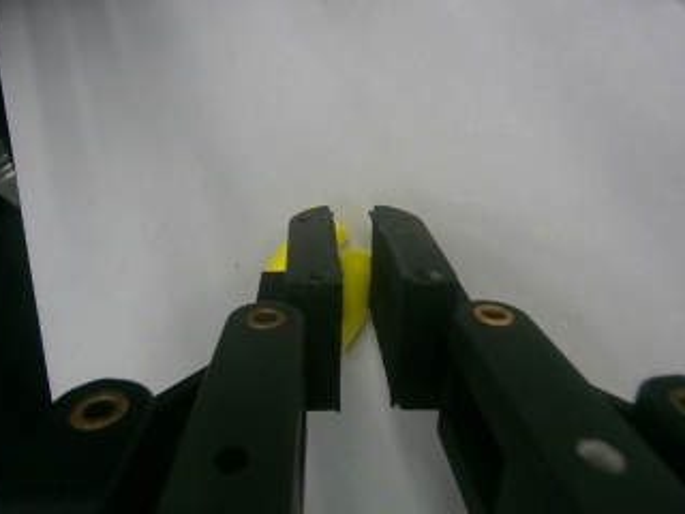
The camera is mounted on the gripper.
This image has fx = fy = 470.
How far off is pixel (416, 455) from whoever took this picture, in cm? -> 10.0 centimetres
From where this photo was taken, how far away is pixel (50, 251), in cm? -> 14.9 centimetres
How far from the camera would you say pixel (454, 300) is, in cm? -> 7.7 centimetres
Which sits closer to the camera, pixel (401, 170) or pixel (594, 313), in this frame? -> pixel (594, 313)
